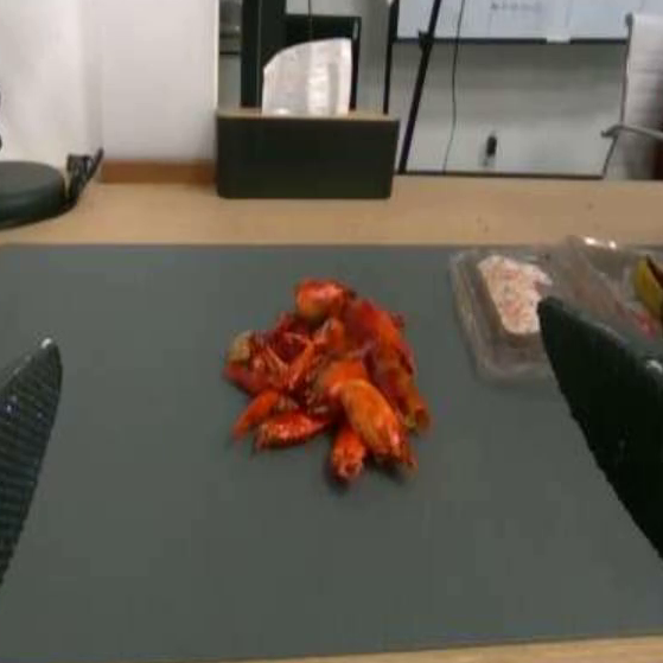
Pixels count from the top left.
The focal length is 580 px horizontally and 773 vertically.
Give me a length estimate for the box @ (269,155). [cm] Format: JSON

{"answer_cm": 22.5}

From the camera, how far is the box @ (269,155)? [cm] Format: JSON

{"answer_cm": 71.3}

